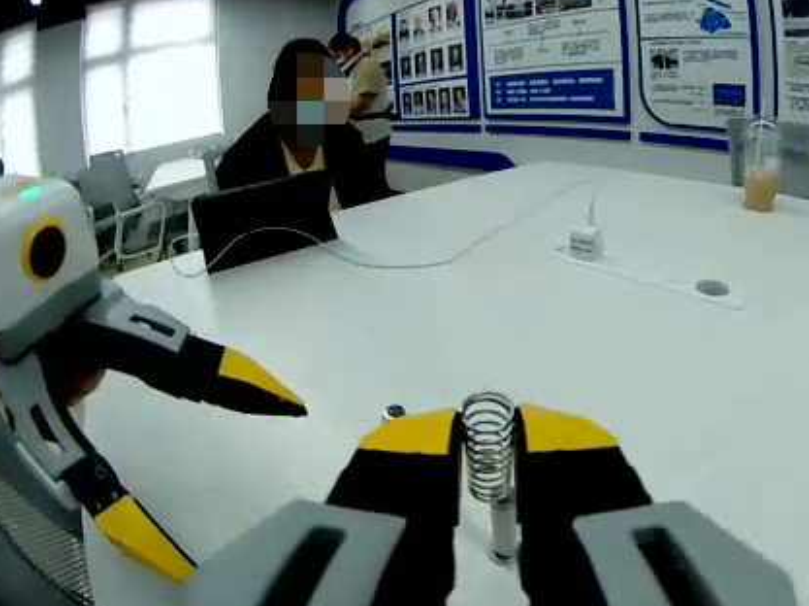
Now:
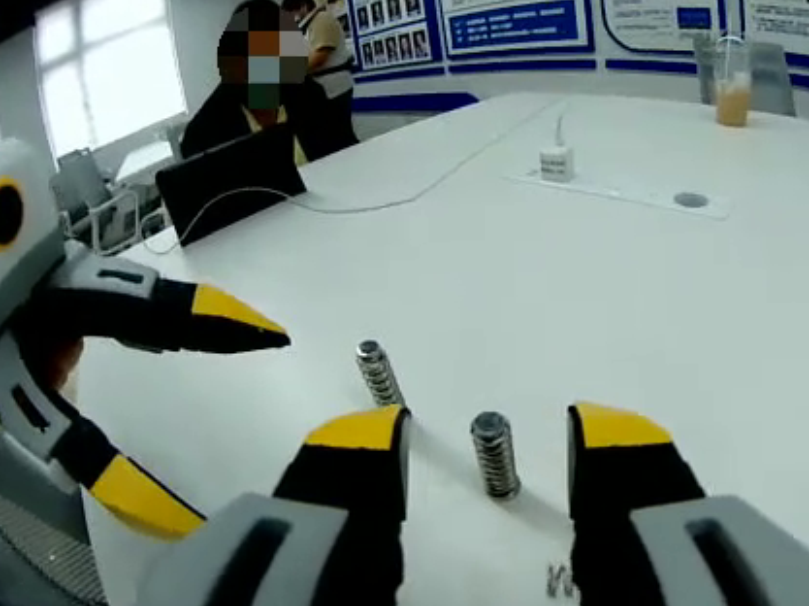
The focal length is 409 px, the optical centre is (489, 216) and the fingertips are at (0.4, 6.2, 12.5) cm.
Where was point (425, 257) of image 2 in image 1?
[452, 324]
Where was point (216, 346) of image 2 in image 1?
[236, 405]
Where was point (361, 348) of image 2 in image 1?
[388, 412]
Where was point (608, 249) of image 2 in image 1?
[628, 334]
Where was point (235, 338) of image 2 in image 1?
[256, 402]
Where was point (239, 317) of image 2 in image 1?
[262, 385]
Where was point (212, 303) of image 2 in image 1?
[238, 368]
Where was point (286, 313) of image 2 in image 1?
[310, 362]
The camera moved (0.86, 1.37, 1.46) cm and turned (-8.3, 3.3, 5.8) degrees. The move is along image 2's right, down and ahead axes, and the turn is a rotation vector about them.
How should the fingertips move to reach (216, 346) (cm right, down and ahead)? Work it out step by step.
Same point in image 1: (236, 405)
Lens distortion: too large to triangulate
Estimated depth ≈ 14.5 cm
Right of the camera ≈ -12.1 cm
Down from the camera ≈ 5.8 cm
Offset = (right, down, depth) - fingertips = (-12.1, 5.8, 14.5) - (0.4, 6.2, 12.5) = (-12.5, -0.4, 2.0) cm
Between the fingers? no
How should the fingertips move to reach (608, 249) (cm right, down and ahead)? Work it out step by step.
Same point in image 1: (628, 334)
Lens distortion: small
With the camera's turn undone = (628, 334) rotated by (8.3, -3.3, -5.8) degrees = (606, 258)
Disparity in y = 258 - 249 = 9 px, too small to triangulate
Estimated depth ≈ 35.1 cm
Right of the camera ≈ 10.5 cm
Down from the camera ≈ 3.0 cm
Offset = (right, down, depth) - fingertips = (10.5, 3.0, 35.1) - (0.4, 6.2, 12.5) = (10.1, -3.2, 22.6) cm
Between the fingers? no
